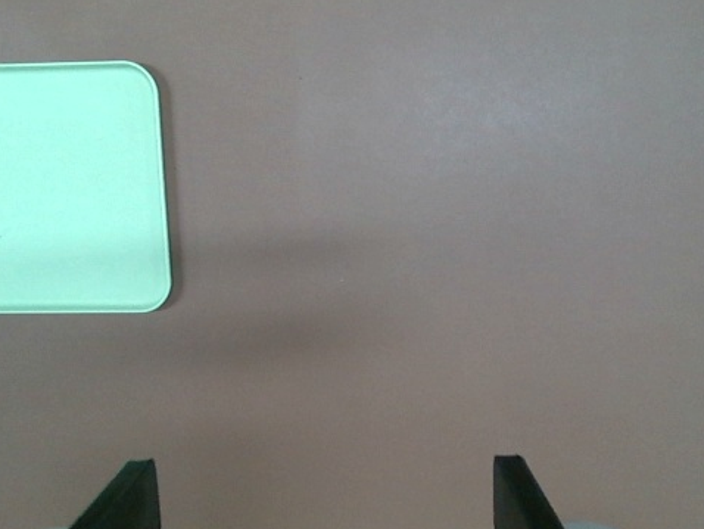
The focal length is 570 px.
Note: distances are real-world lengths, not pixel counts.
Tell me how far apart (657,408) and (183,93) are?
0.617 m

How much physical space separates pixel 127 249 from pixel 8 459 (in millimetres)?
304

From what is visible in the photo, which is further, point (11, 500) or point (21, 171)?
point (11, 500)

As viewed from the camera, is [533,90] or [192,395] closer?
[533,90]

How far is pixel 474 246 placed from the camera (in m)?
0.604

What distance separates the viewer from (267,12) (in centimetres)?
57.4

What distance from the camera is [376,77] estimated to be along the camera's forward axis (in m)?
0.579

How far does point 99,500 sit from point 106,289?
0.551 metres

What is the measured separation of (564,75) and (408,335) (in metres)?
0.314

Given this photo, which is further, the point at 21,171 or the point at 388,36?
the point at 21,171

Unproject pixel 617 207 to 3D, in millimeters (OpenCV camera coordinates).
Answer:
(278, -60, 586)

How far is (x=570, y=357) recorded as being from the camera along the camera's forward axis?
24.36 inches

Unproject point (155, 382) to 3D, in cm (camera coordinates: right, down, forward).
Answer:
(-22.4, 13.4, 65.5)

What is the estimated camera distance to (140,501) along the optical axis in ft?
0.458

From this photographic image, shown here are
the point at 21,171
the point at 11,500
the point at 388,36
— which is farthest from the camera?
the point at 11,500

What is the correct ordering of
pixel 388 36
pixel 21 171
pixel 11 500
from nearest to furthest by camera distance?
pixel 388 36 → pixel 21 171 → pixel 11 500

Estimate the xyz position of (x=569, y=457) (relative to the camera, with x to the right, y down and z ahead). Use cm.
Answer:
(24.6, 21.9, 64.0)

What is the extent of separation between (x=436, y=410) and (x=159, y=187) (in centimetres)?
38.9

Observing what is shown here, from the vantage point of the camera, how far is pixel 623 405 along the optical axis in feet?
2.050

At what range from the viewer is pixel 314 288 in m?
0.623

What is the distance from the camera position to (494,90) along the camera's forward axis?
574 millimetres

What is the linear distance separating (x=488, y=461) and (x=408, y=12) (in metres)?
0.494

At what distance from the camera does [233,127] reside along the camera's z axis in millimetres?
597
